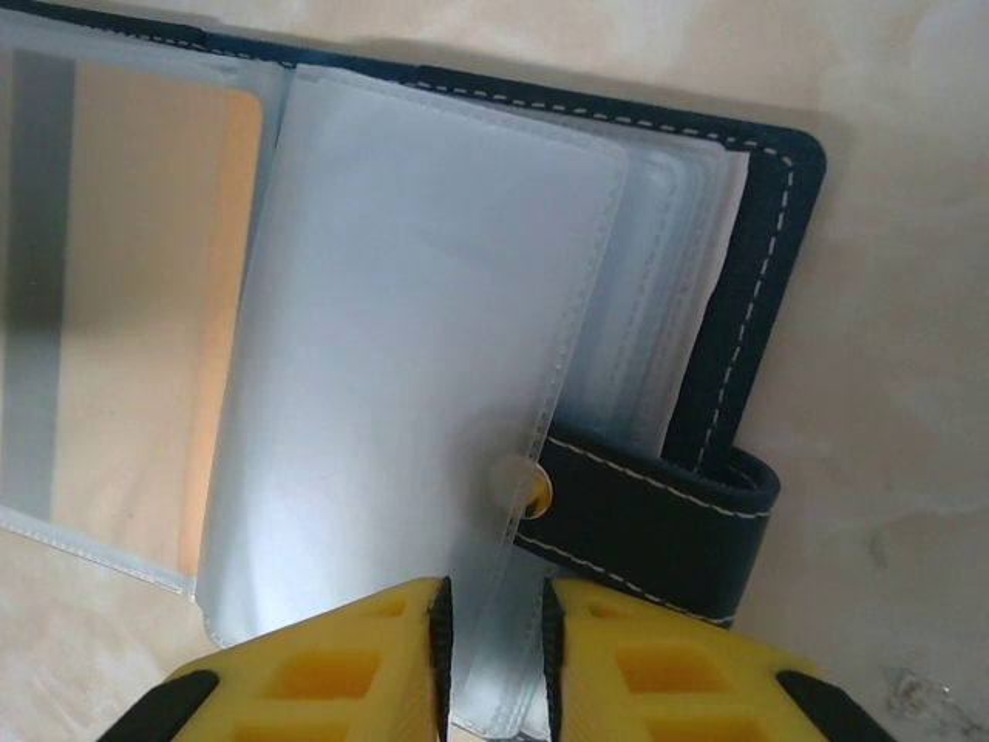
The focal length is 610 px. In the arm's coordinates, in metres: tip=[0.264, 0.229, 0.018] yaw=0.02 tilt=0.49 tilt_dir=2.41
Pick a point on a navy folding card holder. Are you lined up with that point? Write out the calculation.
Navy folding card holder: at (765, 234)
Spot straight below the gripper: (498, 607)
Error right in the image ≈ 0.035 m
Error up in the image ≈ 0.054 m
Image right, in the arm's axes = (cos(yaw), sin(yaw)) = (cos(0.02), sin(0.02)) = (1.000, 0.020)
Image up, in the arm's axes = (-sin(yaw), cos(yaw)) = (-0.020, 1.000)
Move = error right × image right + error up × image up = 0.035 × (1.000, 0.020) + 0.054 × (-0.020, 1.000) = (0.034, 0.055) m
New position = tip + move = (0.264, 0.229) + (0.034, 0.055) = (0.298, 0.284) m
Distance to move = √(0.034² + 0.055²) = 0.065 m
Lined up (within 0.02 m)? 0.065 ≥ 0.02, so no
